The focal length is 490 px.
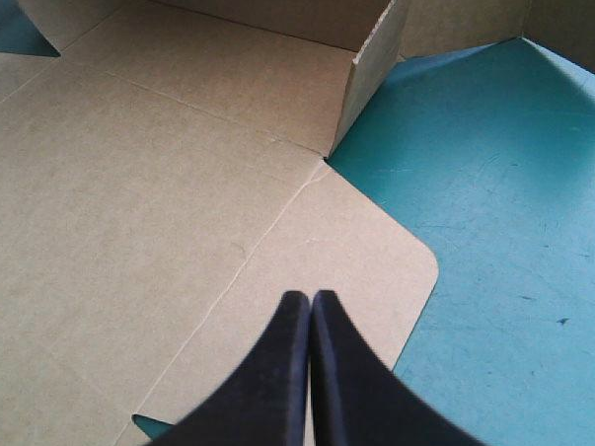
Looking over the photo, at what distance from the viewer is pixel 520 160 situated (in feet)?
1.012

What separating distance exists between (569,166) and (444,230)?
0.092 metres

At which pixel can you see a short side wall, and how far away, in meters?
(372, 72), 0.301 meters

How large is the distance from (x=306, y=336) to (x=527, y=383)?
0.185 m

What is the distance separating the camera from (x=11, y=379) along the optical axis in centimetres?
26.9

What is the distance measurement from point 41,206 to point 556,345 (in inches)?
12.65

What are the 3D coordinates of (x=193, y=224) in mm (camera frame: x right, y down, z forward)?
(-66, 1, 313)

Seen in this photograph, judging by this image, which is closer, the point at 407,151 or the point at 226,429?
the point at 226,429

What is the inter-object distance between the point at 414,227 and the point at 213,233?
0.407 ft

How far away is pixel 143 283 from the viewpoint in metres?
0.293

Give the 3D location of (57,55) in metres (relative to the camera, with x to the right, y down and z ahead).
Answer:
(-0.210, -0.147, 0.426)

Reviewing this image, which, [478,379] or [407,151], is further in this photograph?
[407,151]

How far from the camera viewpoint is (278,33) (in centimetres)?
40.7

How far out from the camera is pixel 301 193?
0.316m

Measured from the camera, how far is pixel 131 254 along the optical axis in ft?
1.005

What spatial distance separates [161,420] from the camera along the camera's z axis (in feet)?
0.808

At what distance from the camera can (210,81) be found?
38.6 centimetres

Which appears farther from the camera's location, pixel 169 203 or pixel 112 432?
pixel 169 203
